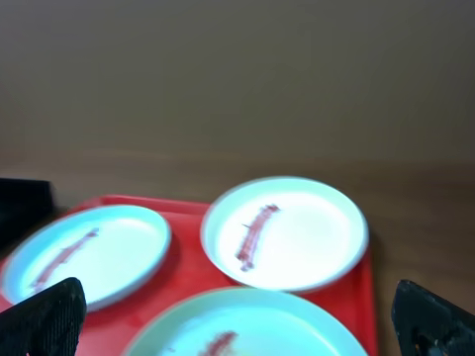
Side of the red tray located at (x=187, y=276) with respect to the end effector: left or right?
For the red tray, it's left.
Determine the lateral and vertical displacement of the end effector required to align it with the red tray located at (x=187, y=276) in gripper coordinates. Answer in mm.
Shift 57 millimeters left and 172 millimeters down.
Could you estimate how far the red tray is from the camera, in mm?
That's 349 millimeters.
